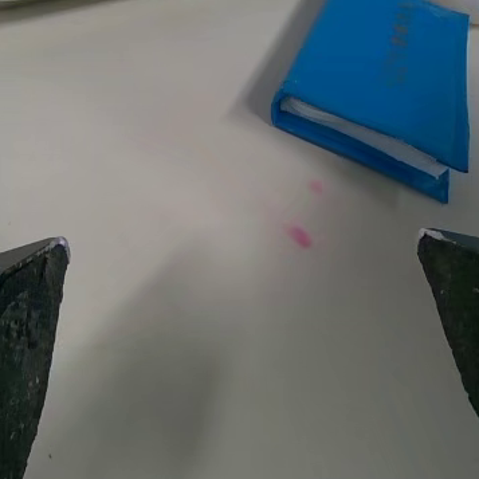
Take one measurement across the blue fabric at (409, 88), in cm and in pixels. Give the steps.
Real size ≈ 8.1 cm
Opposite edges: (305, 41), (467, 114)
Apparent size = √((467 - 305)² + (114 - 41)²) = 178 px
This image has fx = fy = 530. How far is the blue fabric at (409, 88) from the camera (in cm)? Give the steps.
Depth = focal length × real size / apparent size = 530 × 8.1 / 178 = 24.1 cm
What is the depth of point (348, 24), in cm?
27.5
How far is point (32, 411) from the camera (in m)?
0.080
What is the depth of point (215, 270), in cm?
16.7
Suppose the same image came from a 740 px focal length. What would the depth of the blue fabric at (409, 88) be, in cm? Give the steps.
Depth = focal length × real size / apparent size = 740 × 8.1 / 178 = 33.7 cm
